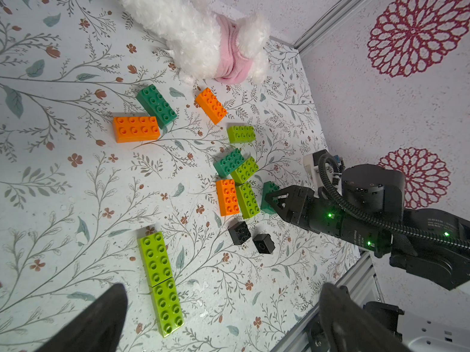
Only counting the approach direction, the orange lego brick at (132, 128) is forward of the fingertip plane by 242 millimeters.
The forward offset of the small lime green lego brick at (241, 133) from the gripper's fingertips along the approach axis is 372 millimeters.
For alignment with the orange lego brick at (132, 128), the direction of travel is left.
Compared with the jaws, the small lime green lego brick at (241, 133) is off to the right.
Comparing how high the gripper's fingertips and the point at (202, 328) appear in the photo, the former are higher.
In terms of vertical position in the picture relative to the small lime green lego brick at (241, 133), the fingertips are further down.
